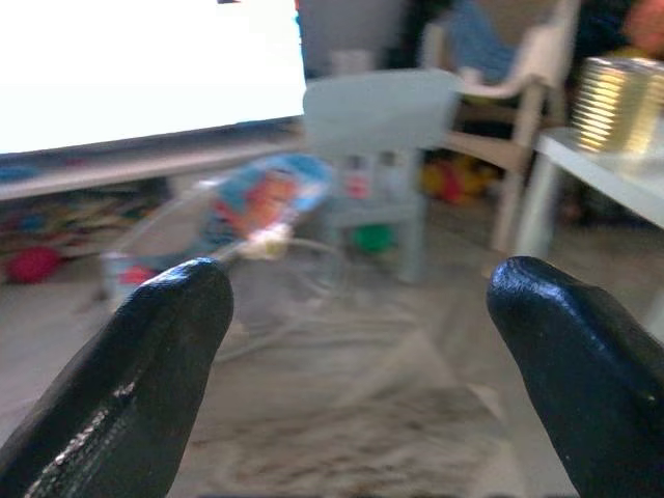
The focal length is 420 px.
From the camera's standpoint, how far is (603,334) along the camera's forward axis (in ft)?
0.219

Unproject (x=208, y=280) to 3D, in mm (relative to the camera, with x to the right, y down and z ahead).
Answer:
(-26, 7, 87)

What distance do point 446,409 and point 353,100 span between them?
27.12 inches

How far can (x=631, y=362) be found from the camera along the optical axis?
0.062 m

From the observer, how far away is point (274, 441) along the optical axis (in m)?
0.868

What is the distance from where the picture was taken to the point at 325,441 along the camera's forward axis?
86.1 cm

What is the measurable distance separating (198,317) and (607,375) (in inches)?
2.75

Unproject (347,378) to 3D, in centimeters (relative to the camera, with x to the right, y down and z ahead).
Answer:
(2.8, 29.9, 97.1)

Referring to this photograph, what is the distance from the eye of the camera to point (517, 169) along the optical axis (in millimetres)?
1165

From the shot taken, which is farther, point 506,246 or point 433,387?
point 506,246

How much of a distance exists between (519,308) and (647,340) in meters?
0.026

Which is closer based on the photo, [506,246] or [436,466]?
[436,466]

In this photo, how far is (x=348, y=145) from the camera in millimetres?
959

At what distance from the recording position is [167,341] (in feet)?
0.223

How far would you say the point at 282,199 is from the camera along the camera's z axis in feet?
3.641

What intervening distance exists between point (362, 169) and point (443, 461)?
0.655 m

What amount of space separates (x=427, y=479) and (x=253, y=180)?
33.78 inches

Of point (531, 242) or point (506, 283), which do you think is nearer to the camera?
point (506, 283)

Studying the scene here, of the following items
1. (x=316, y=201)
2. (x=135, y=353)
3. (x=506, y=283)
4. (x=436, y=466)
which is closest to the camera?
(x=135, y=353)

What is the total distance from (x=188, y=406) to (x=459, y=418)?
2.983 feet

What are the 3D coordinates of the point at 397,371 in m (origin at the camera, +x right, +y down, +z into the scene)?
(0.146, 0.286, 0.974)

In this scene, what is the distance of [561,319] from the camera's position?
75 mm

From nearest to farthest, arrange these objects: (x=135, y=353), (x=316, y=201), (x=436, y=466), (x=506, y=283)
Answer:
(x=135, y=353) < (x=506, y=283) < (x=436, y=466) < (x=316, y=201)
